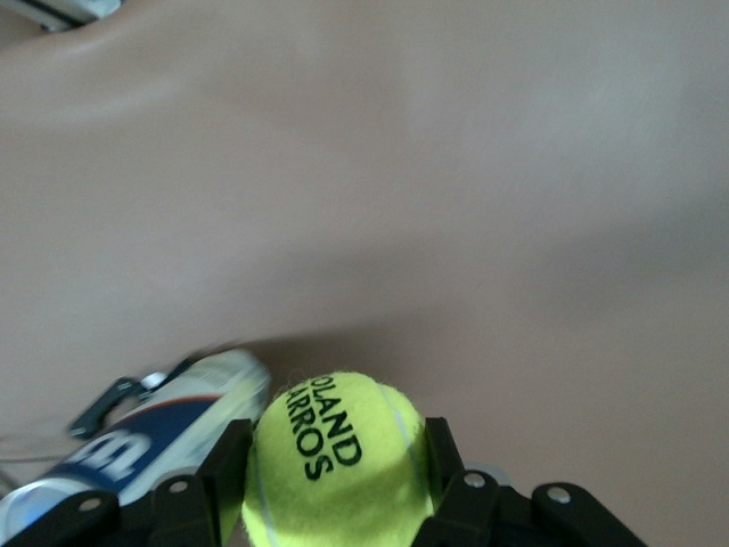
1. depth check: the can at (137, 439) vs the tennis ball at (336, 470), which is farther
Return JSON.
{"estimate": "can"}
2. What's the depth to the spot at pixel (246, 136) (mm)? Return JSON.
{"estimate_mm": 381}
3. Find the distance between the spot at pixel (308, 337) and the camera. Give it in mm. Return JSON.
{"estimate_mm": 405}
4. If you stretched a string from the can at (137, 439) straight to the tennis ball at (336, 470), how long would it be (mm)? Return JSON.
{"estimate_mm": 186}
